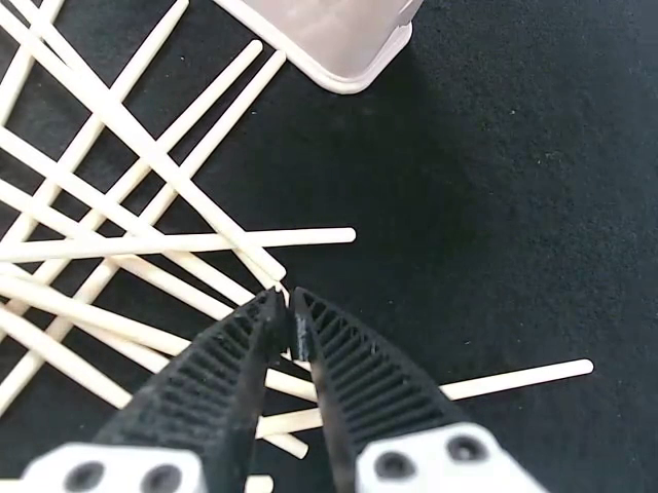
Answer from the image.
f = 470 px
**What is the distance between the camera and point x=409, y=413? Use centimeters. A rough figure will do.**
roughly 9 centimeters

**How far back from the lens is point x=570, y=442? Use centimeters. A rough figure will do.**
roughly 19 centimeters

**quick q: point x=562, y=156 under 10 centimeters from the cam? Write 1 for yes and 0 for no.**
0

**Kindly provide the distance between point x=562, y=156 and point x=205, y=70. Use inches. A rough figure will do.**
roughly 7 inches

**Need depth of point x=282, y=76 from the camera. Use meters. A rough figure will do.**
roughly 0.21 meters

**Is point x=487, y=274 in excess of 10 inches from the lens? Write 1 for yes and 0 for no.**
0

